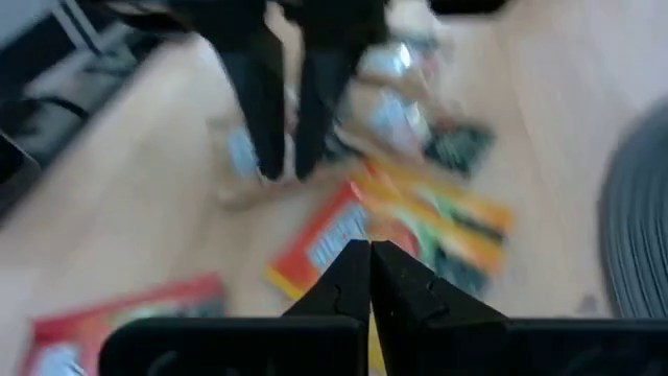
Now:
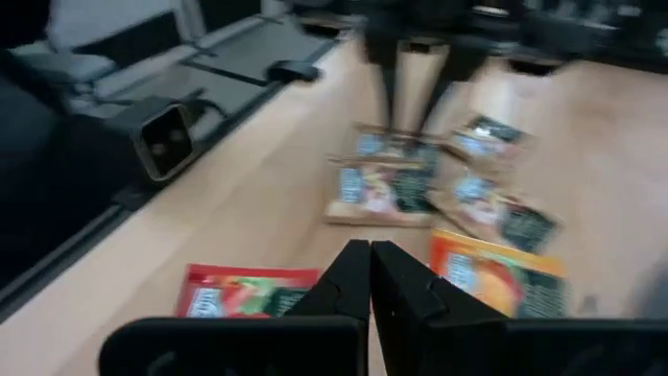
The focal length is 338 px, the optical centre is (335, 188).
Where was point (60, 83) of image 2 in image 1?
out of view
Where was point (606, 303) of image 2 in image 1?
[571, 204]
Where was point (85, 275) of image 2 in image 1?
out of view
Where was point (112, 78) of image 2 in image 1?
hidden
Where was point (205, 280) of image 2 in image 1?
[54, 338]
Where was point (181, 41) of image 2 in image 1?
[72, 46]
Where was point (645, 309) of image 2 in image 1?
[613, 198]
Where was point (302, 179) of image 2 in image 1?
[185, 160]
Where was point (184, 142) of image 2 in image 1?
[1, 157]
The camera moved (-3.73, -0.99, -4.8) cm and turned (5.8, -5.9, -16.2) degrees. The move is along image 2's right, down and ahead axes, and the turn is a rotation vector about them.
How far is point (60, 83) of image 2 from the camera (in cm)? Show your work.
Same point in image 1: out of view, so can't triangulate
Estimated depth ≈ 64.4 cm
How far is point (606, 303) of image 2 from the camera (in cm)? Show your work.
Same point in image 1: (571, 204)
Lens distortion: small
Without the rotation = (571, 204) rotated by (-5.8, 5.9, 16.2) degrees = (612, 319)
Disparity in y = 319 − 303 = 16 px
Pixels from centre = 319 − 188 = 131 px
Depth = (focal length × move down − pixels from centre × move ahead) ÷ disparity = (338 × (-0.99) − 131 × (-4.8)) ÷ 16 = (-334.62 − (-628.8)) ÷ 16 = 294.18 ÷ 16 = 18.4 cm
